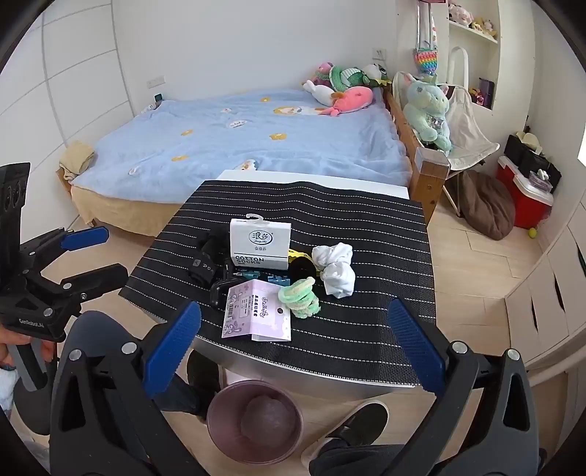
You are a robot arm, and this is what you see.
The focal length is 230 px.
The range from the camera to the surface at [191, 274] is 0.252 m.
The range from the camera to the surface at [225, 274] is 0.264 m.
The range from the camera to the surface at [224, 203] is 0.387 m.
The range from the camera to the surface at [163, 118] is 1.254 m.
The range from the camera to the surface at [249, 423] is 0.453 m.
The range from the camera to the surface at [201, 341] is 0.236 m.
